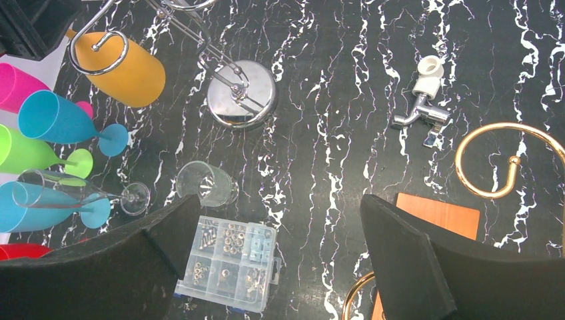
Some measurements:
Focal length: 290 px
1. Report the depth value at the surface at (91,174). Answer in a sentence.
The surface at (91,174) appears at a camera distance of 24.8 inches.
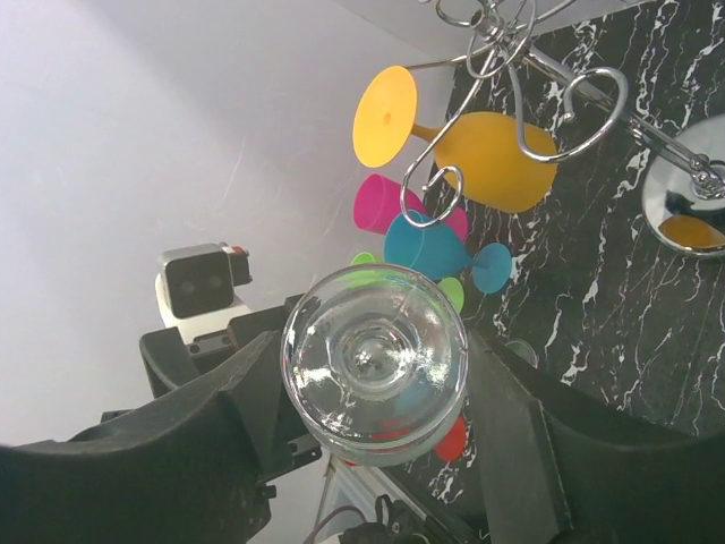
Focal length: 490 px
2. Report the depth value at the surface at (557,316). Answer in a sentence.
The surface at (557,316) appears at a camera distance of 23.4 inches.
